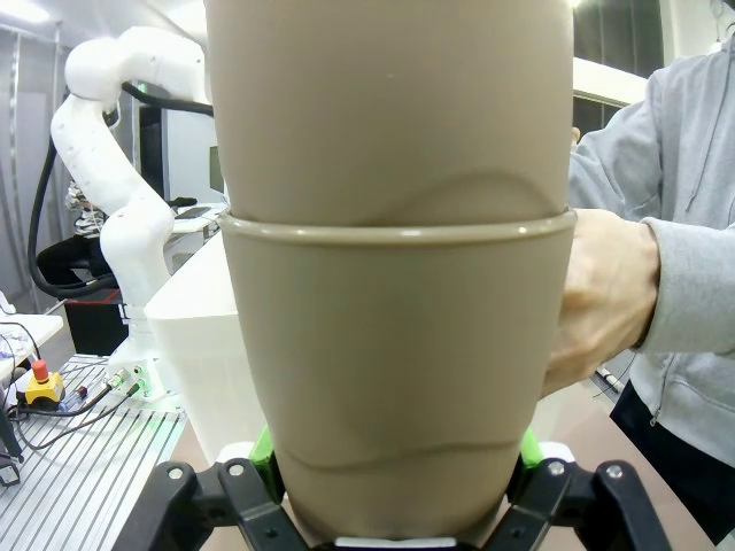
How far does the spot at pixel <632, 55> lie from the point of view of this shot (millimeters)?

4402 mm

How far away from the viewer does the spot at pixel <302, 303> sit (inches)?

2.6 in

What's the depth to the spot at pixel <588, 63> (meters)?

4.737 m

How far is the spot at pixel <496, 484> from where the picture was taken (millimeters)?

90 mm

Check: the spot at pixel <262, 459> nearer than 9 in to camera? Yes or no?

yes

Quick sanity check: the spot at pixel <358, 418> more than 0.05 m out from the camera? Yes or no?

yes

